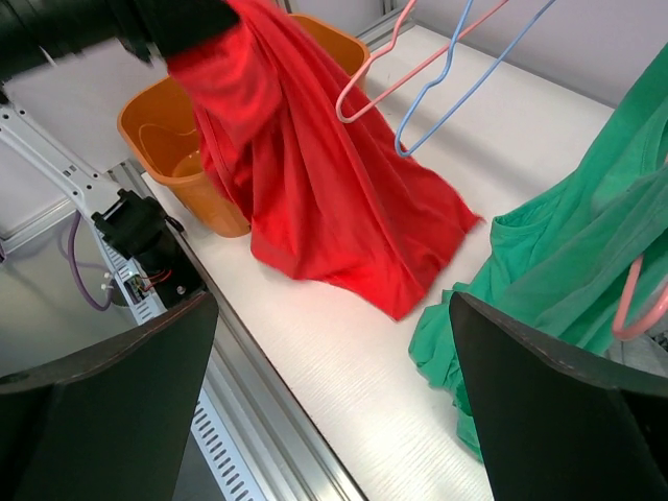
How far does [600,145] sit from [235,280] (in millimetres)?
505

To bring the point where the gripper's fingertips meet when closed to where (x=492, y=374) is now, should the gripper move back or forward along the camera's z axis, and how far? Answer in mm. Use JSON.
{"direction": "back", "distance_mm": 37}

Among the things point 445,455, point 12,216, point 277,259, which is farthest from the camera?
point 12,216

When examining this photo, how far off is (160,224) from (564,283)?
51.7 cm

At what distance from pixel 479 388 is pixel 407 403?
40.3 centimetres

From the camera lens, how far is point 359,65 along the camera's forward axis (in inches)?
25.71

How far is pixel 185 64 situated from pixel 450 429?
46.6cm

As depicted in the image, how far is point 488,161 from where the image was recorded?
68.0cm

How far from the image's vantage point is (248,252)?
668 mm

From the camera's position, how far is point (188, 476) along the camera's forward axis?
0.495 m

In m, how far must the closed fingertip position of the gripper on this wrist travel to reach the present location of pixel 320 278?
0.456

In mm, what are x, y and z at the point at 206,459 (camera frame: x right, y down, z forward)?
(-160, 253, 501)

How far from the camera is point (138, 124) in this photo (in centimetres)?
67.5

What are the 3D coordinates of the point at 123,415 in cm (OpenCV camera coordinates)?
(-4.6, 3.5, 8.7)

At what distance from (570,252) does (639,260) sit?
0.114 m

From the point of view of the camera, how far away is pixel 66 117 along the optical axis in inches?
29.05

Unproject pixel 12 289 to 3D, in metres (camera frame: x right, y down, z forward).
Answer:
(-0.578, 0.061, 0.721)

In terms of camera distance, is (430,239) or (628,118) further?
(430,239)

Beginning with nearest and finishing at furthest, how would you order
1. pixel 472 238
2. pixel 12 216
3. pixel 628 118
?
pixel 628 118
pixel 472 238
pixel 12 216

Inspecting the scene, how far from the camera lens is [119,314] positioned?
64.6 cm

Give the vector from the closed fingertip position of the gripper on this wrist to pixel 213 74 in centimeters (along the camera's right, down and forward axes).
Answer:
(-10.2, -17.2, 19.6)

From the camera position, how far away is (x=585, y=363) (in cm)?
8.3

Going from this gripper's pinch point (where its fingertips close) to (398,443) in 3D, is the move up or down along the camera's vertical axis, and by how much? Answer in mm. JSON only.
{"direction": "down", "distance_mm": 202}

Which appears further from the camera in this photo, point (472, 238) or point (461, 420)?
point (472, 238)

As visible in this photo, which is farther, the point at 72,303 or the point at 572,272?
the point at 72,303

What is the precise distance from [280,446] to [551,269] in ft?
1.206

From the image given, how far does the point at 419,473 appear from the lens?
454mm
